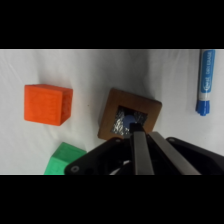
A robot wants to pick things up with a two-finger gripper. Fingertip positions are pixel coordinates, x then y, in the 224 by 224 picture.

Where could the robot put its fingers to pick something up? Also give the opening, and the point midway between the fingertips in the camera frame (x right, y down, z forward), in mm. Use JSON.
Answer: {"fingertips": [[35, 81], [70, 121]], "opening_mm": 90, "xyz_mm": [-104, -20, 214]}

